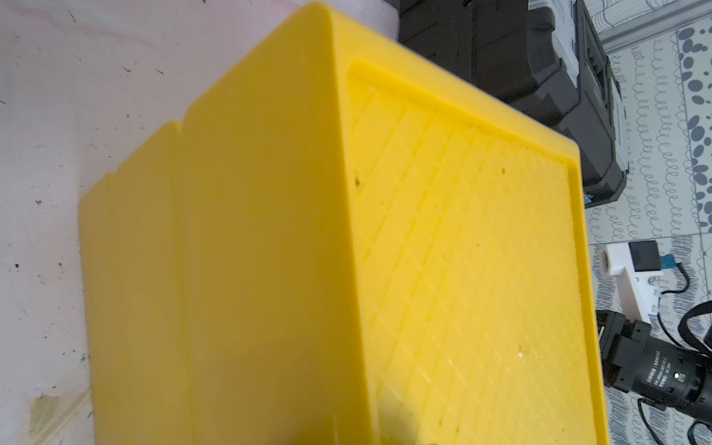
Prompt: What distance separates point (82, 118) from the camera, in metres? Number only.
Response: 0.24

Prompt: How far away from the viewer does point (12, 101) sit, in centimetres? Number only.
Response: 21

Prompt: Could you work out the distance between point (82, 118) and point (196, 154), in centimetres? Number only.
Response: 17

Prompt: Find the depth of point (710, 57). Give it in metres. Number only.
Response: 0.71

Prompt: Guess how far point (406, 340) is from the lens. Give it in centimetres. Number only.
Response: 9

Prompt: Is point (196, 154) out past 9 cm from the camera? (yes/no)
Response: Yes

